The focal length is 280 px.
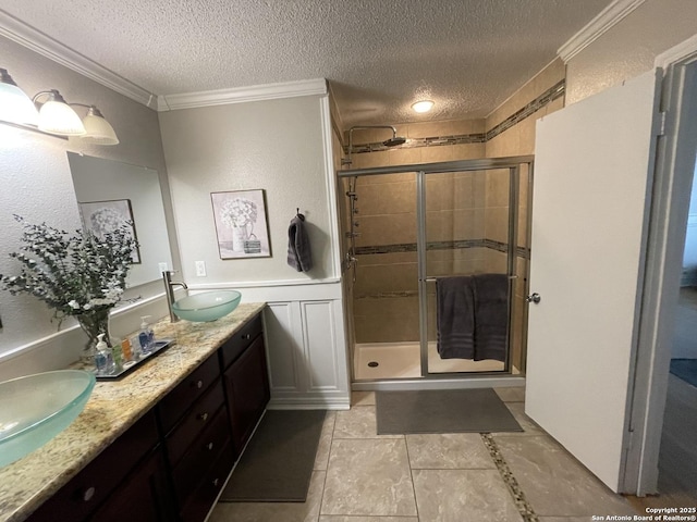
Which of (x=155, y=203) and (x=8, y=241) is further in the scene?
(x=155, y=203)

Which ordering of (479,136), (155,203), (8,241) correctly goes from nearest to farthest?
(8,241)
(155,203)
(479,136)

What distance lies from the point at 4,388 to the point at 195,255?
1.20 m

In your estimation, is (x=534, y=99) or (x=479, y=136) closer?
(x=534, y=99)

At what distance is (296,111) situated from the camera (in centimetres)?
187

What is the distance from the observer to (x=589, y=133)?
1348 mm

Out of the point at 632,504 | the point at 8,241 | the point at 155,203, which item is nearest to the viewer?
the point at 8,241

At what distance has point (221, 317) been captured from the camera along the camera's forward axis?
5.73ft

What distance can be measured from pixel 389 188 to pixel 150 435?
2.60 m

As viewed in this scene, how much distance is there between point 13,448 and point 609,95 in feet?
7.83

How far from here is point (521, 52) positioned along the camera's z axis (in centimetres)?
165

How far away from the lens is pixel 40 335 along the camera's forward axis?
121 centimetres

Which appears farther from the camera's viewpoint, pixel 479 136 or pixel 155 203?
pixel 479 136

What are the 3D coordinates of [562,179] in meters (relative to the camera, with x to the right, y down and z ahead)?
(1.15, -0.44, 1.51)

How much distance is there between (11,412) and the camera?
96 cm

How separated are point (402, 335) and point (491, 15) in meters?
2.66

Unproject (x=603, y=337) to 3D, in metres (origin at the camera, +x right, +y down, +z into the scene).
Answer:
(1.25, 0.38, 1.37)

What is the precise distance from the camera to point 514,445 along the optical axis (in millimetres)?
1714

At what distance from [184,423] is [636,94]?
7.66 feet

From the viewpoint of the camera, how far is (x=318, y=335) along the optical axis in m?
2.12

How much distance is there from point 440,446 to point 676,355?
255 cm

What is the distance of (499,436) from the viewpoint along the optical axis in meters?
1.79

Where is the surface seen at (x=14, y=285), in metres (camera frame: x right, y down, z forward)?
(-1.30, 0.10, 1.09)
